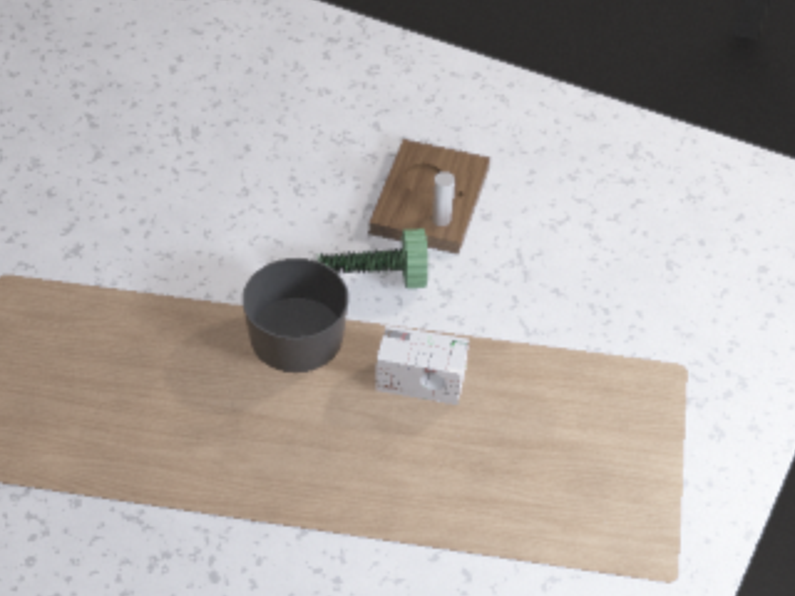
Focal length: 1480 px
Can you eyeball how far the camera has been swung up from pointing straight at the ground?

41°

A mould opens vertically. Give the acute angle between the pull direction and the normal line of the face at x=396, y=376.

89°

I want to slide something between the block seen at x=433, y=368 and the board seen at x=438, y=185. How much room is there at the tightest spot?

12.2 cm

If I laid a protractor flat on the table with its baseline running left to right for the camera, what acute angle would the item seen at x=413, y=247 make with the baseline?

6°

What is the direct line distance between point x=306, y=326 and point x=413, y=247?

10.6 cm

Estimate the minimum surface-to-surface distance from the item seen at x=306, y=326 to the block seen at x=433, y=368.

3.2 cm

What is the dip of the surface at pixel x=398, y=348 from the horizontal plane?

1°

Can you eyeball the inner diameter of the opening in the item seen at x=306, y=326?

8.0 cm

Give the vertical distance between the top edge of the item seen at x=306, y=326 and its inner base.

4.2 cm

